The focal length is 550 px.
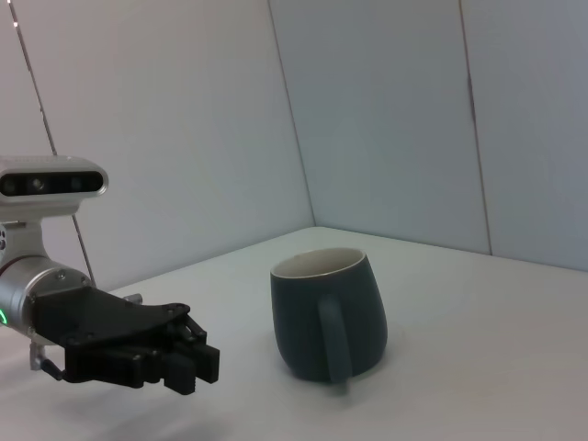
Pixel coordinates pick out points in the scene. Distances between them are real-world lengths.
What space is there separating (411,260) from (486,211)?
0.109 metres

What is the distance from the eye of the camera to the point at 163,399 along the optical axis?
1.498 feet

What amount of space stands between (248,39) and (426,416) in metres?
0.690

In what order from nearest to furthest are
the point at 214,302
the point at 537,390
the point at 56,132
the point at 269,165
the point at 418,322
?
the point at 537,390 → the point at 418,322 → the point at 214,302 → the point at 56,132 → the point at 269,165

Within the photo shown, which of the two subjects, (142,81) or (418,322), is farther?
(142,81)

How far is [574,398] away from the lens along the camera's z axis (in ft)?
1.172

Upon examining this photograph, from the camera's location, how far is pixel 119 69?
80.4 centimetres

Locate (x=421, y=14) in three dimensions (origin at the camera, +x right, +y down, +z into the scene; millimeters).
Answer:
(135, -231, 625)

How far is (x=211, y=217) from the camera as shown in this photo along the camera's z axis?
0.889m

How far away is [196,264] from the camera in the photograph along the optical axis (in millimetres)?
872

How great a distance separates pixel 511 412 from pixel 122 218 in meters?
0.626

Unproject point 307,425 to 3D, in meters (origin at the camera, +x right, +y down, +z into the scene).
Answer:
(0.005, 0.139, 0.382)

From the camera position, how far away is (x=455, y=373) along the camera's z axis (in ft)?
1.352

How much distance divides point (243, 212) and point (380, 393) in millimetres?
550

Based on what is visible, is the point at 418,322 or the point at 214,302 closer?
the point at 418,322

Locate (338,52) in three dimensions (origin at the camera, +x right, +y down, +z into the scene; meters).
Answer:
(0.053, -0.234, 0.773)

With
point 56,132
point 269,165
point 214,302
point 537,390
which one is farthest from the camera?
point 269,165

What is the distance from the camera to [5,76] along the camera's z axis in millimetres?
740

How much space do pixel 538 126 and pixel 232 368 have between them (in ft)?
1.208

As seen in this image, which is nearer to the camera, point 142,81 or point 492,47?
point 492,47

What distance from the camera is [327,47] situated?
2.591 feet

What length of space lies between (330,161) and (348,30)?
206 mm

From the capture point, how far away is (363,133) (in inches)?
30.64
